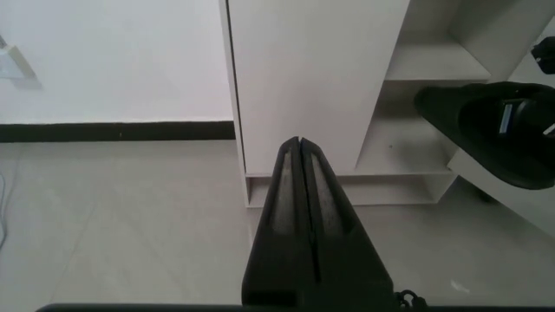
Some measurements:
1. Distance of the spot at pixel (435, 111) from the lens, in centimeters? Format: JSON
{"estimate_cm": 36}
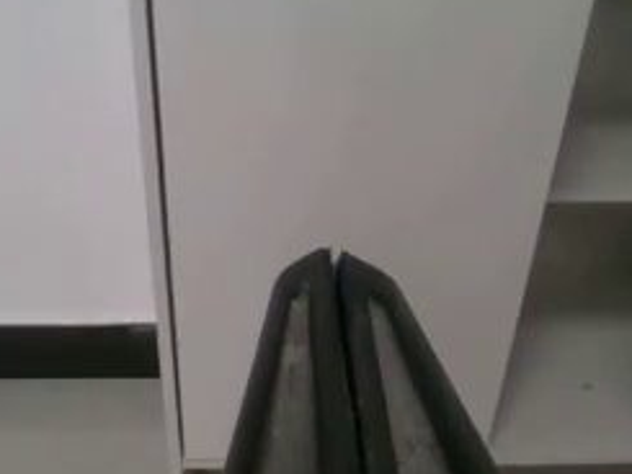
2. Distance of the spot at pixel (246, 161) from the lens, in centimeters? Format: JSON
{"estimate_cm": 48}
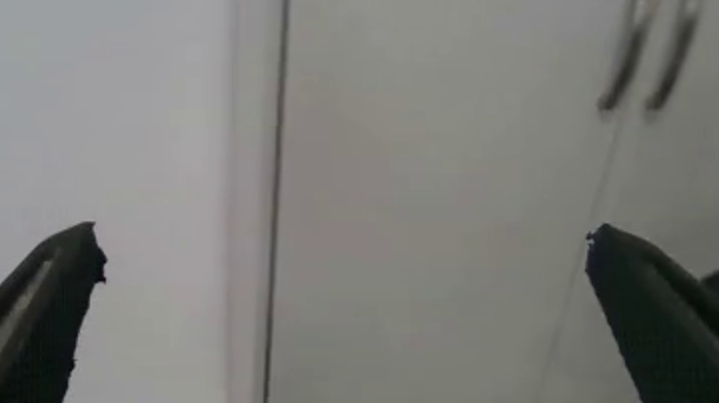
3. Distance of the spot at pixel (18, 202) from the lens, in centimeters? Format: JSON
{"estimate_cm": 62}
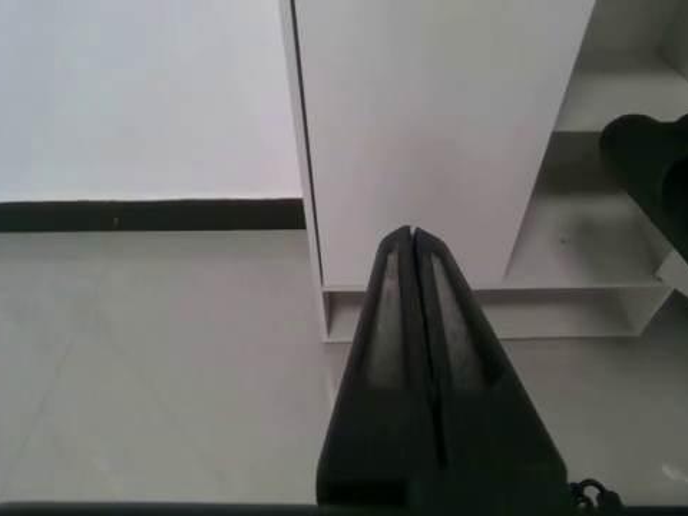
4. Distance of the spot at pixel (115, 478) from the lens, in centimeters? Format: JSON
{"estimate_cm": 58}
